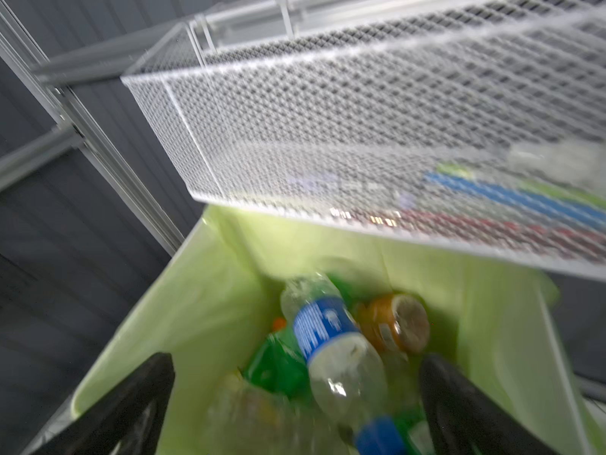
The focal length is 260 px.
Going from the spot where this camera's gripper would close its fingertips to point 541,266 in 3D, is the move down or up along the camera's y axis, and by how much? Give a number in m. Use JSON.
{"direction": "up", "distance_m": 0.031}

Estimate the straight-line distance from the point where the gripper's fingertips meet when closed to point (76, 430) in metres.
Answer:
0.06

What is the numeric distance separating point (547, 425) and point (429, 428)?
7.9cm

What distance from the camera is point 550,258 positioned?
0.12 m

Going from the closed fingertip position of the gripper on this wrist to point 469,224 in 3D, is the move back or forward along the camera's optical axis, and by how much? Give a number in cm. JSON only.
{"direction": "forward", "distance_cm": 4.8}

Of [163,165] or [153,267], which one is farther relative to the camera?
[153,267]

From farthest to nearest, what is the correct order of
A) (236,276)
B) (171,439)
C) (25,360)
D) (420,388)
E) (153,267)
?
(153,267), (25,360), (236,276), (171,439), (420,388)

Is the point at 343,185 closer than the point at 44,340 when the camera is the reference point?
Yes

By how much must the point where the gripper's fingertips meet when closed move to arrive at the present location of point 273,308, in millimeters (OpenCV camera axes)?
(-43, 70, 303)

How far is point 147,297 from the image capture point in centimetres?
21.8

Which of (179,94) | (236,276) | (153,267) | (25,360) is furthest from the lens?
(153,267)

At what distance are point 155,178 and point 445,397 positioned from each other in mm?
616

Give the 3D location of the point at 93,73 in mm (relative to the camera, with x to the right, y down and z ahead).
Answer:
(-314, -216, 367)

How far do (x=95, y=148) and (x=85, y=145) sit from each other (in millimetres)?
17

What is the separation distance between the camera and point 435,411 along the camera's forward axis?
0.296 ft

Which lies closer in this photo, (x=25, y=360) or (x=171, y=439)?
(x=171, y=439)

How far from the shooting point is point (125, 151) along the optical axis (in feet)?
1.72

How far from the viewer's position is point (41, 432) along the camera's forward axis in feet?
1.75

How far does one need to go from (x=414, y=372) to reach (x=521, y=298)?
16.6 centimetres

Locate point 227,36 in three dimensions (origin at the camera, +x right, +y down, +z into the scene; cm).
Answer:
(-6.9, -16.1, 22.5)

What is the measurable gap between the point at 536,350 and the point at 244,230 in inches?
10.28

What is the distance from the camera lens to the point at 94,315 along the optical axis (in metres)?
0.59

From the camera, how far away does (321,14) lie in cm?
18.5

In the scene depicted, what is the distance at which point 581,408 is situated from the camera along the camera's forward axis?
11.7 centimetres

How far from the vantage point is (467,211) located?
14.7cm

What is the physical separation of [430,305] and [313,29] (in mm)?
282

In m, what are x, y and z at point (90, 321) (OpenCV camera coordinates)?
(-0.497, 0.206, 0.584)
